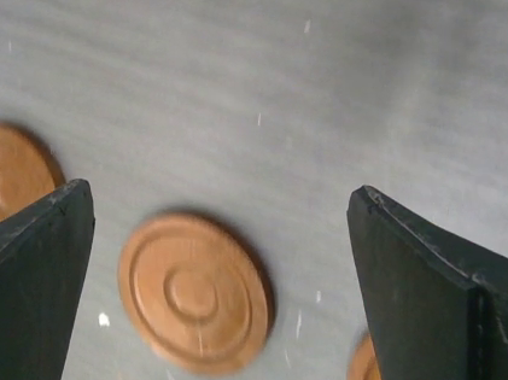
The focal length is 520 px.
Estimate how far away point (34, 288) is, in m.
0.10
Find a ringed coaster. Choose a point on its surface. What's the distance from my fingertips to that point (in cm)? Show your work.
Where the fingertips would meet: pixel (219, 195), depth: about 14.9 cm
Ringed coaster: pixel (192, 281), depth: about 33.2 cm
Ahead = object depth - fingertip depth = 33.2 - 14.9 = 18.3 cm
Right of the fingertips: about -2.1 cm
Down from the fingertips: about 7.7 cm
Distance = sqrt(ahead^2 + right^2 + down^2) = sqrt(18.3^2 + (-2.1)^2 + 7.7^2) = 20.0 cm
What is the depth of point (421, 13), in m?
0.25
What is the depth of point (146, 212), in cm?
34.5
